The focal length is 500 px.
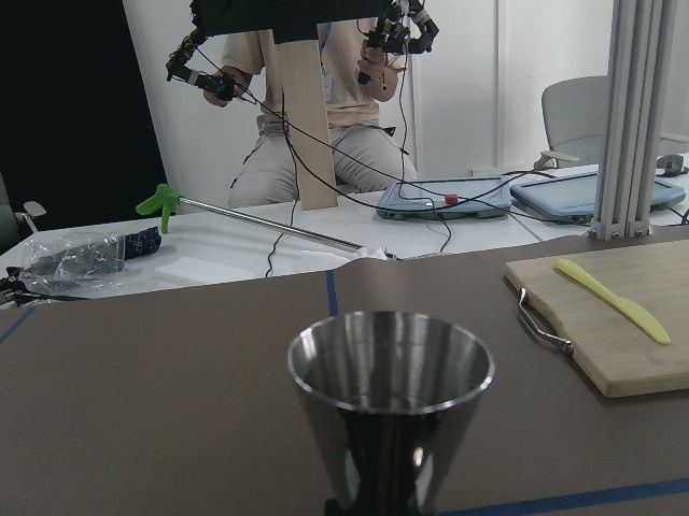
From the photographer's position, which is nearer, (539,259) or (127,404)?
(127,404)

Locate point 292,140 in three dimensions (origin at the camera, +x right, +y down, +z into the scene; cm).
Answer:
(-12.8, -29.2, 121.1)

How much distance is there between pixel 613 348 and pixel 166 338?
0.45m

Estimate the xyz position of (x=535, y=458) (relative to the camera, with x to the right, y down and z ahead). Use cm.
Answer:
(13.6, 14.1, 35.7)

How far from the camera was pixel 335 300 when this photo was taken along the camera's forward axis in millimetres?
601

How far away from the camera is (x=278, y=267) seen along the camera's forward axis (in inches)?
37.97

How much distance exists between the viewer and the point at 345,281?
2.115 ft

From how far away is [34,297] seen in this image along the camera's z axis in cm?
85.1

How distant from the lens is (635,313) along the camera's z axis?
0.47 meters

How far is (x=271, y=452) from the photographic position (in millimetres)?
389

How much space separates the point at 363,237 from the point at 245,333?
0.55 metres

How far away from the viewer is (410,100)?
99.32 inches

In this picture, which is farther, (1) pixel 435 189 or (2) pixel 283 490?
(1) pixel 435 189

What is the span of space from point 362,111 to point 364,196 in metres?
0.46

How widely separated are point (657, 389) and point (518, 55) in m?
2.46

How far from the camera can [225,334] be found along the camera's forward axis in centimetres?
55.7

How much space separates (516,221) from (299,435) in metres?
0.80

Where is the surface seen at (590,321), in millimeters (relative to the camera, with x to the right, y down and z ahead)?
(233, 58, 476)

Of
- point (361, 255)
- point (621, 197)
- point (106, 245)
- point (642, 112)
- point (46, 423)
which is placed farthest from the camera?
point (106, 245)

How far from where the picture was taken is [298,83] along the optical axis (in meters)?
1.17

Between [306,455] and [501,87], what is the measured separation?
2.53 meters

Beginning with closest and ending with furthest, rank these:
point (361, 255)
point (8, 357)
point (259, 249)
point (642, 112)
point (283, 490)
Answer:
point (283, 490) < point (8, 357) < point (642, 112) < point (361, 255) < point (259, 249)

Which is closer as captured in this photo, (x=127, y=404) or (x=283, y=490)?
(x=283, y=490)
